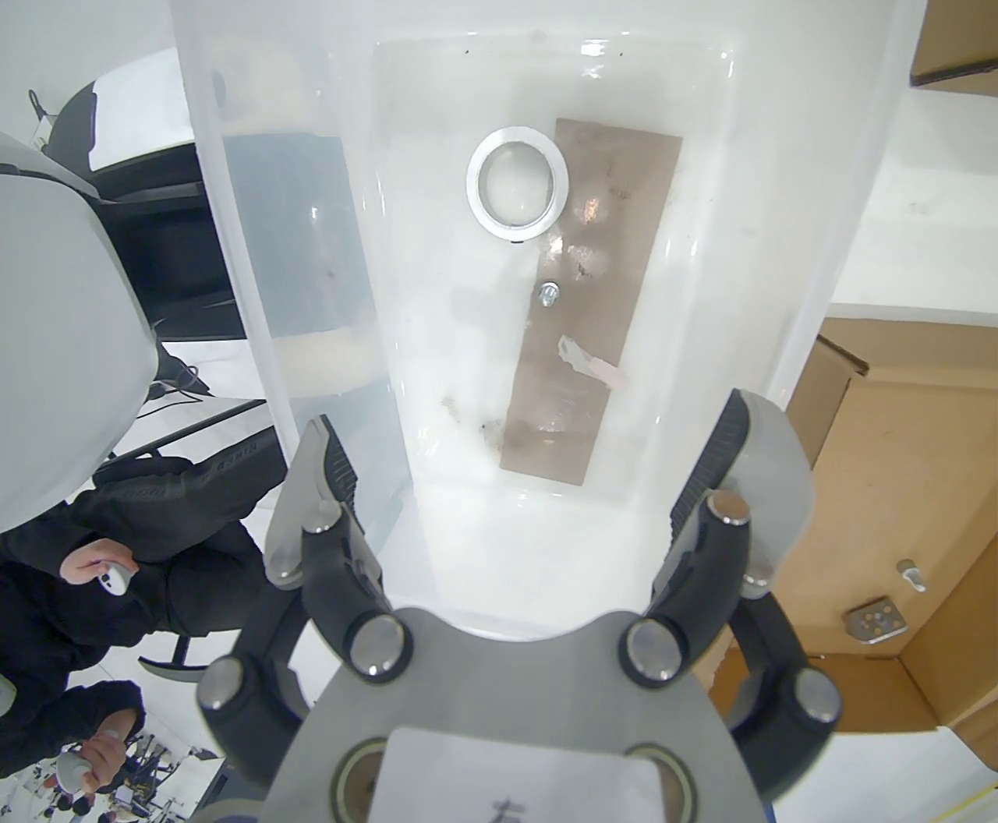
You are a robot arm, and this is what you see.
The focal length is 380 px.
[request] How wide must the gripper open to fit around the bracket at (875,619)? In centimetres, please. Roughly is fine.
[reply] I'd say 3 centimetres.
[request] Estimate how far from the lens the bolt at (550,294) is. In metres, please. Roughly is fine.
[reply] 0.21 metres or so.
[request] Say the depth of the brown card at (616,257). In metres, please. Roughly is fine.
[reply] The camera is 0.20 metres from the brown card at (616,257).
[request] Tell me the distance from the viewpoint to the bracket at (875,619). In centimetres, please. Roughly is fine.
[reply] 28 centimetres from the camera.
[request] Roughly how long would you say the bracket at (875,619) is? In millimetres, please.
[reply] Roughly 42 millimetres.
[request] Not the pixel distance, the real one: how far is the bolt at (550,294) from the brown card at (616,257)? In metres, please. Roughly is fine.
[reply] About 0.04 metres apart.
